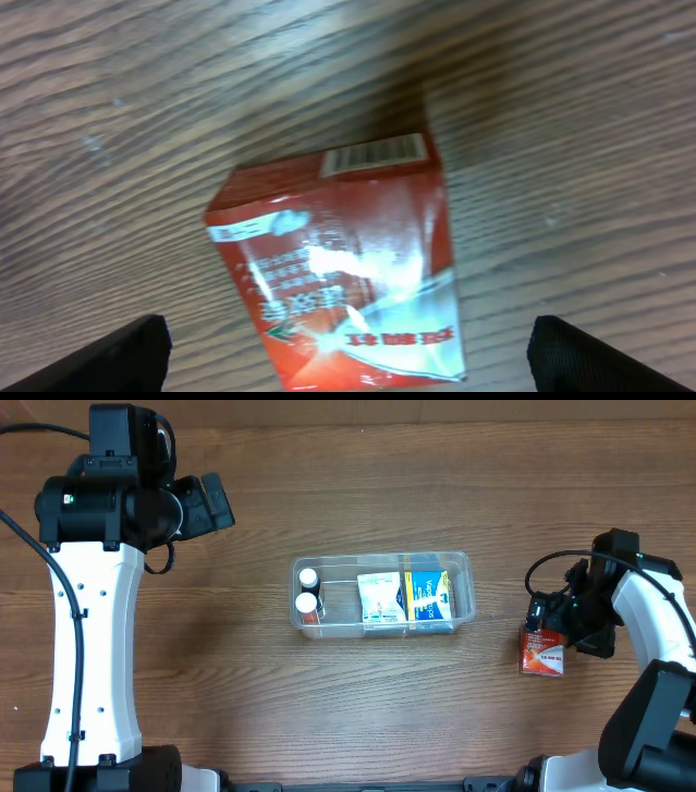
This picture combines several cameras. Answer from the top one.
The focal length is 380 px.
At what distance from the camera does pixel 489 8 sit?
0.361 ft

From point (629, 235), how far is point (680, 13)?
74 millimetres

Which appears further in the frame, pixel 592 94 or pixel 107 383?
pixel 592 94

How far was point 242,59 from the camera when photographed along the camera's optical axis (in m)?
0.121

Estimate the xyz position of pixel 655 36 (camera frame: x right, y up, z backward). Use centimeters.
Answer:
(9.0, 4.7, -11.1)

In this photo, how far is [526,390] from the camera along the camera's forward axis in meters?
0.182

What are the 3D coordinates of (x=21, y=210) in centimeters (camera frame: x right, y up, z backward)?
(-13.4, -0.6, -15.2)

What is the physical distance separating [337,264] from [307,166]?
33 millimetres

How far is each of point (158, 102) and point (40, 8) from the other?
43 mm

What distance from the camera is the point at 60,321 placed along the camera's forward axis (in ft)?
0.595

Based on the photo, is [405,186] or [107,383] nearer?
[107,383]

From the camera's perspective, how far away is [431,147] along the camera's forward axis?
116 mm

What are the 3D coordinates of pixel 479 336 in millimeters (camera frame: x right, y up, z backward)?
(59, -63, -169)

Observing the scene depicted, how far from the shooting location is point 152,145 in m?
0.136

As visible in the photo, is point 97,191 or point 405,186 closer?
point 405,186

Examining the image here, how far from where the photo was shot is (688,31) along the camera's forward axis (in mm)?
110

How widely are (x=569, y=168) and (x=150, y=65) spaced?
145 millimetres

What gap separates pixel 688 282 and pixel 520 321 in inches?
2.53

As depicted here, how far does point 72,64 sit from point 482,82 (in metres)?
0.134

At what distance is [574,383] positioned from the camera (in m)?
0.076

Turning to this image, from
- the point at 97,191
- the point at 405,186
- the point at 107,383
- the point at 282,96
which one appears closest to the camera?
the point at 107,383

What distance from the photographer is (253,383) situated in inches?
7.60

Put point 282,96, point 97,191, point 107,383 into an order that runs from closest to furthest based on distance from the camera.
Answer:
1. point 107,383
2. point 282,96
3. point 97,191
